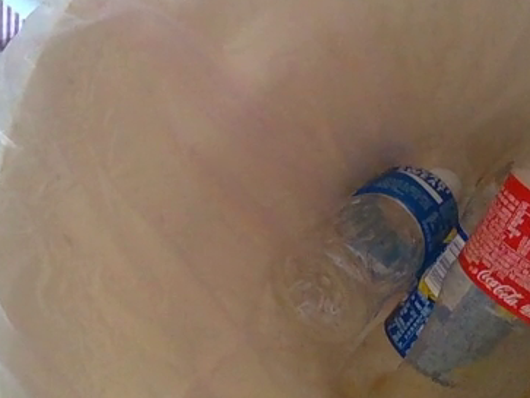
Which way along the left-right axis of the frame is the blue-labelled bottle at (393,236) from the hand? right
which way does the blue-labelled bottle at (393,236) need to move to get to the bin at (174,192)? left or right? left
